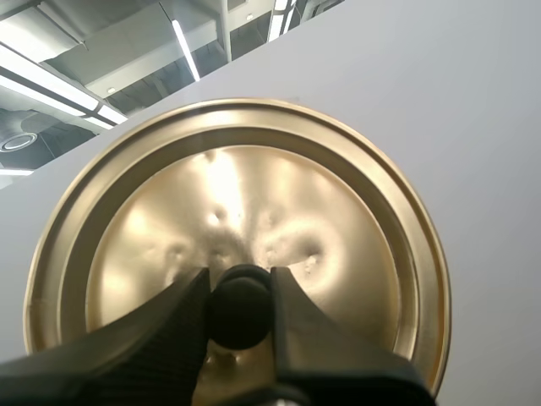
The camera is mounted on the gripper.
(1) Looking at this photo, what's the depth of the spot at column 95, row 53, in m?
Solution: The depth is 1.547 m.
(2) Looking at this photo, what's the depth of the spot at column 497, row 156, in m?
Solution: The depth is 0.403 m.
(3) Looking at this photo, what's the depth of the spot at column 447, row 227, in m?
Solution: The depth is 0.389 m.
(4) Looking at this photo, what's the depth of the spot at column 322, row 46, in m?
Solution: The depth is 0.432 m.
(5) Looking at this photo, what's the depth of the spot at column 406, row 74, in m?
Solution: The depth is 0.425 m.
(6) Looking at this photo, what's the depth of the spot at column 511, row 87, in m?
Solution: The depth is 0.419 m.
